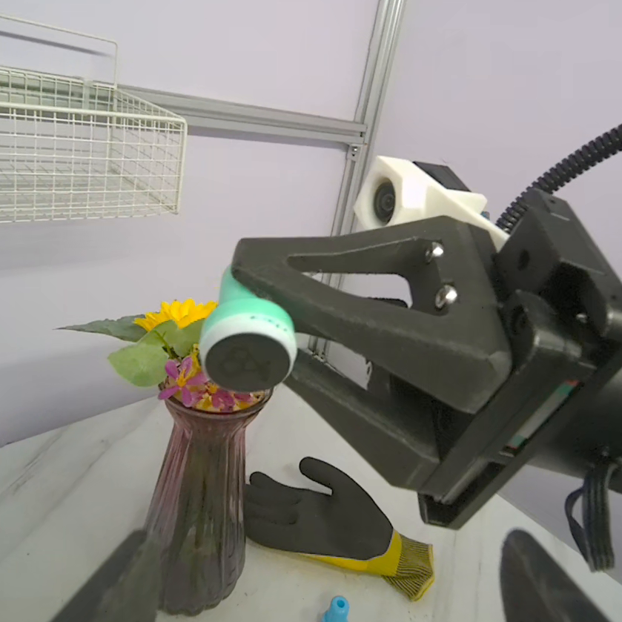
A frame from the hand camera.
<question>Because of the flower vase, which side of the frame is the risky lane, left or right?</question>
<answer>left</answer>
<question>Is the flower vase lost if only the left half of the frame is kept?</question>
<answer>no</answer>
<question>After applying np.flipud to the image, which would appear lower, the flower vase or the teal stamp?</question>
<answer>the teal stamp</answer>
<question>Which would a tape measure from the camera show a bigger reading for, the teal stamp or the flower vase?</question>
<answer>the flower vase</answer>
